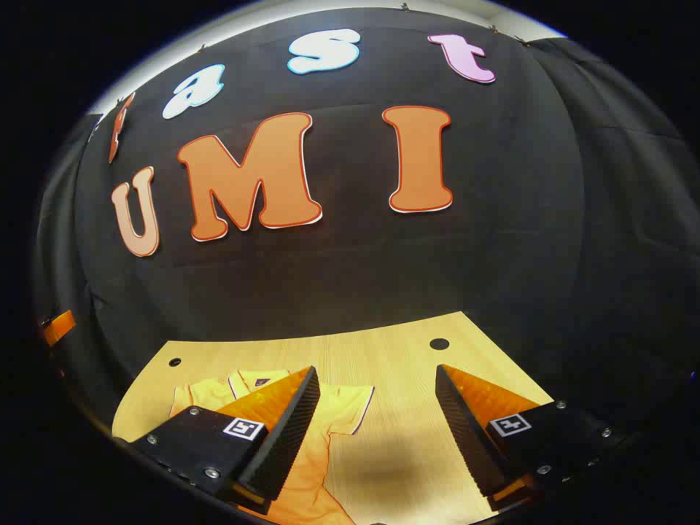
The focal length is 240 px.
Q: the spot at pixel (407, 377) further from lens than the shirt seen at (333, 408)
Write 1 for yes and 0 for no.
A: 1
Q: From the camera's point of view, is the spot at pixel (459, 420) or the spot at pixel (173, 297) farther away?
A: The spot at pixel (173, 297).
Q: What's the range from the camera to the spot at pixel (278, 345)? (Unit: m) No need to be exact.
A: Roughly 0.66 m.
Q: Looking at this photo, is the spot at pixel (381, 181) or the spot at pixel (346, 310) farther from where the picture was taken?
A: The spot at pixel (346, 310).
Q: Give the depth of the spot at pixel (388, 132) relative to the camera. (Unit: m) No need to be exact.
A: Roughly 0.48 m.
